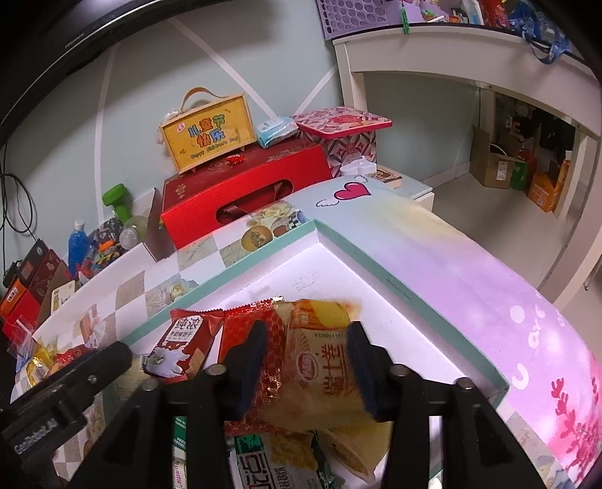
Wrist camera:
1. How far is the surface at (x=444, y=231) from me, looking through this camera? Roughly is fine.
~23 cm.
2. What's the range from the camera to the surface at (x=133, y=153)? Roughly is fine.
~42 cm.
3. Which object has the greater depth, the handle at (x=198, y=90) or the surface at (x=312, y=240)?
The handle at (x=198, y=90).
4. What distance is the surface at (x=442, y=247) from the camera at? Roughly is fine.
~21 cm.
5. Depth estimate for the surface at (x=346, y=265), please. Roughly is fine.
~22 cm.
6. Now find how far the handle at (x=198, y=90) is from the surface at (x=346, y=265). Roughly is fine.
~53 cm.
